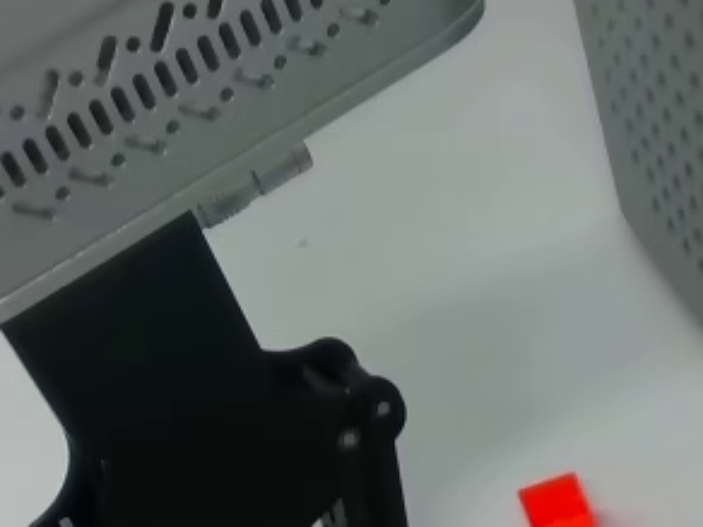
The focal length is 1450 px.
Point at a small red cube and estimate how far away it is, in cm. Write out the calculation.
Position in the image: (557, 508)
Edges: (529, 526), (588, 505)
Size in the image = sqrt((588 - 529)^2 + (526 - 505)^2) = 63 px
Actual size ≈ 1.6 cm
Distance from the camera = focal length * actual size / size in the image = 1450 * 1.6 / 63 = 36.8 cm
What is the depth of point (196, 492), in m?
0.273
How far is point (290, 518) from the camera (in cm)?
28.8
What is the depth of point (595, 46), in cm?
39.1
